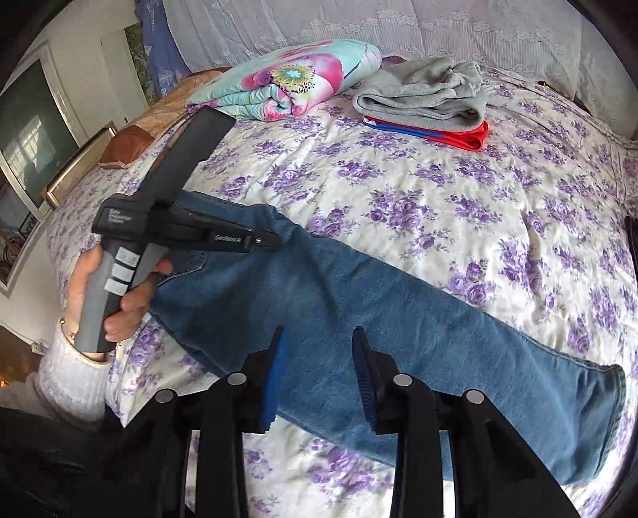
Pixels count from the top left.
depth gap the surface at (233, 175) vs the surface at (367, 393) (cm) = 24
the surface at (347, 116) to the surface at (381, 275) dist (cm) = 37
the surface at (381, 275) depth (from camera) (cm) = 20
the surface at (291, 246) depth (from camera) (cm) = 23
